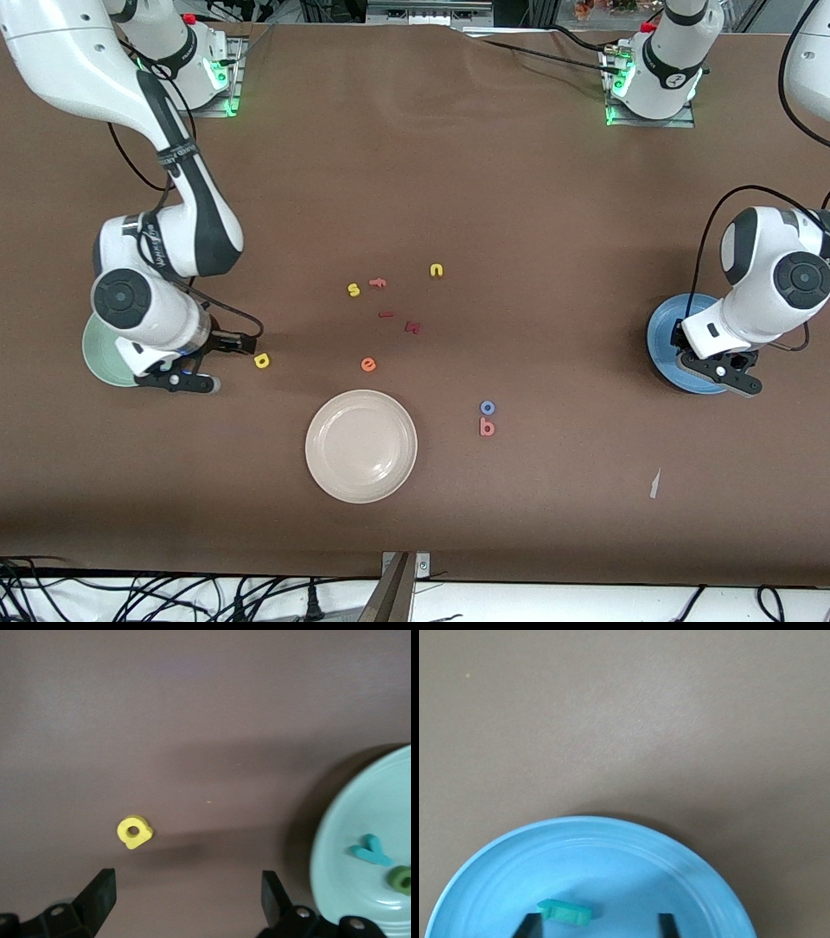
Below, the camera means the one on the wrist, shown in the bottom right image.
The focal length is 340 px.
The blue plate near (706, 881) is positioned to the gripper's right.
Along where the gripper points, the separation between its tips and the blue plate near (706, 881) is 1 in.
